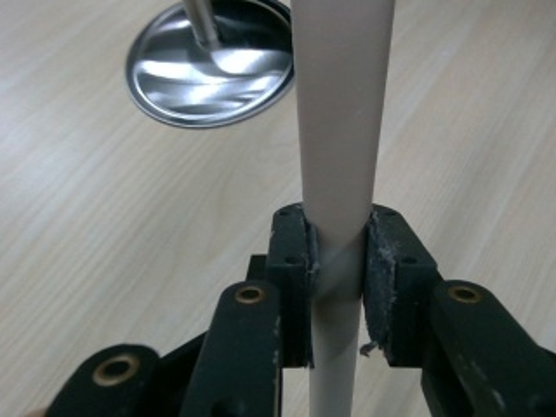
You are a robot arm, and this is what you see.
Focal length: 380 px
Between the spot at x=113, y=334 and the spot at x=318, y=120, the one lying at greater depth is the spot at x=113, y=334.
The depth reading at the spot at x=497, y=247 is 21.0 centimeters.
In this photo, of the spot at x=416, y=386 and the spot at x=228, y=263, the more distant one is the spot at x=228, y=263.
